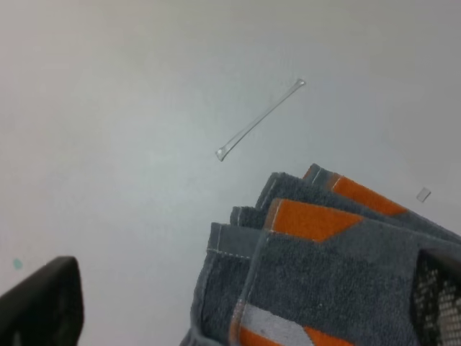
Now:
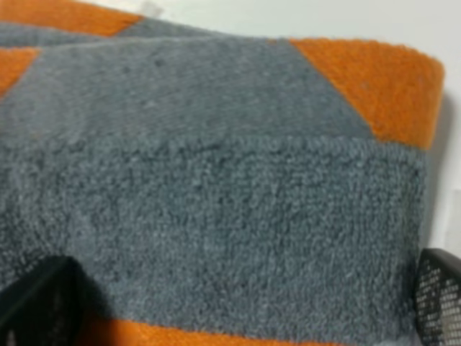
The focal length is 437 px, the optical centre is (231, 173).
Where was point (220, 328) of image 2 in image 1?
out of view
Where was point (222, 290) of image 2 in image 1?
out of view
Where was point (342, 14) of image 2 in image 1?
out of view
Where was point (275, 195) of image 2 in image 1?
out of view
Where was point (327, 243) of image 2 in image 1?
out of view
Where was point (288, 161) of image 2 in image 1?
out of view
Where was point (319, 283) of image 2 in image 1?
out of view
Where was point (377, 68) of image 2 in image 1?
out of view
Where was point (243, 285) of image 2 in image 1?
out of view
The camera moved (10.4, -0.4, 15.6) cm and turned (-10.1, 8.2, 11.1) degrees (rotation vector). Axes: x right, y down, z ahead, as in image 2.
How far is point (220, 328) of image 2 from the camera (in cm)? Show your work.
In image 1: out of view, so can't triangulate
Estimated depth ≈ 10.6 cm
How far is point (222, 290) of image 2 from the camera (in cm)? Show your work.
In image 1: out of view, so can't triangulate
Estimated depth ≈ 10.4 cm
